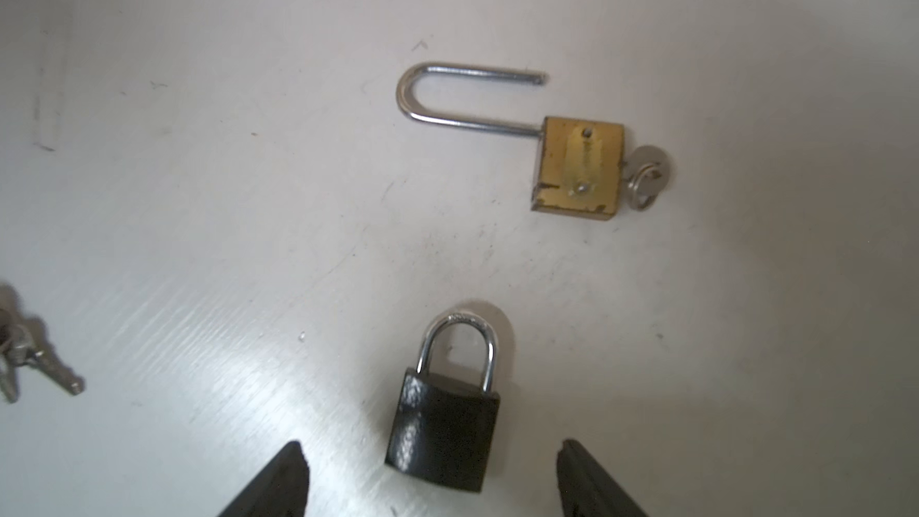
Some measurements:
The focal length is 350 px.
In the gripper's camera frame, the direction toward the brass padlock @ (582, 173) is up.
For the fingers to line up with the key @ (25, 353), the hand should shift 16 centimeters left.
Distance from the fingertips to the dark padlock @ (446, 411): 2 centimeters.
To center on the brass padlock @ (582, 173), the arm must translate right.
The axial distance from the jaws to the brass padlock @ (582, 173) is 5 centimeters.
